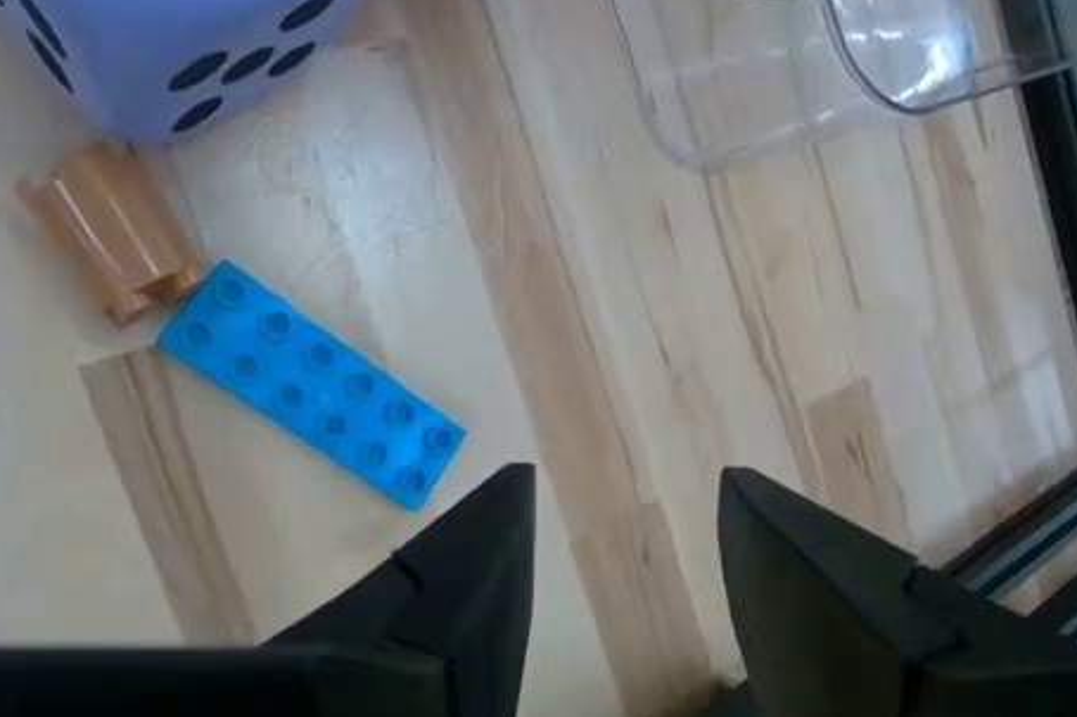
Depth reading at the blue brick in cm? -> 23.3cm.
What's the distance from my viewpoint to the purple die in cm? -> 16.9cm.
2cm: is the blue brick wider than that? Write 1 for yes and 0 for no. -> 1
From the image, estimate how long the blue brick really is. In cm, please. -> 9.4cm.
